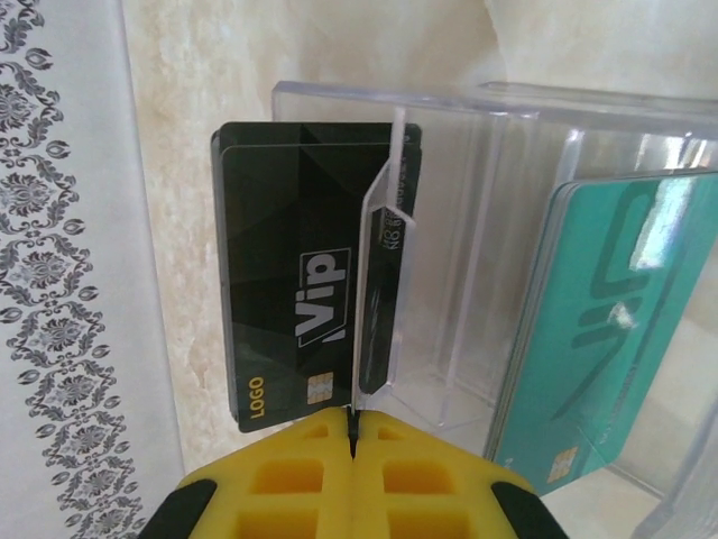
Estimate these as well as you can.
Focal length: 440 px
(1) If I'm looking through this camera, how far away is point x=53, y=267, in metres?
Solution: 0.342
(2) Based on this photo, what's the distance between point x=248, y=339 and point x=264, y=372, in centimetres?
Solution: 1.2
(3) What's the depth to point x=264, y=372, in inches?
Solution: 5.0
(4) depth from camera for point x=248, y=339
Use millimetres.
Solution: 120
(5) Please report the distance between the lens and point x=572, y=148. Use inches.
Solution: 4.7
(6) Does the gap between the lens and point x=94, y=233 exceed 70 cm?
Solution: nope
